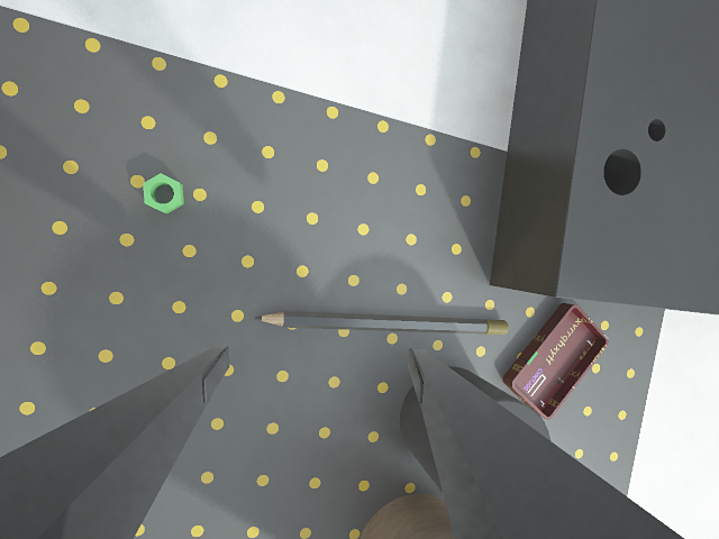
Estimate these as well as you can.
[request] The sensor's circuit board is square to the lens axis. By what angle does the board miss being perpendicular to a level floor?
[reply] 75°
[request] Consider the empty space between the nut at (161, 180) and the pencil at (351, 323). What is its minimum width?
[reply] 0.07 m
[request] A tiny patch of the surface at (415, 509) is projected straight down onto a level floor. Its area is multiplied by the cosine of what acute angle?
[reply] 83°
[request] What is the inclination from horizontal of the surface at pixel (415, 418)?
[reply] 90°
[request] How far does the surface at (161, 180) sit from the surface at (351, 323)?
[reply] 0.12 m
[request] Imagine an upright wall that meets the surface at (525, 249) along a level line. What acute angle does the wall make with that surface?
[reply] 0°
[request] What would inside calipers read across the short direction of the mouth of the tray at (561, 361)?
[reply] 0.03 m
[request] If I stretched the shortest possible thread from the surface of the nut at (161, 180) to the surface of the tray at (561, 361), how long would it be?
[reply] 0.21 m
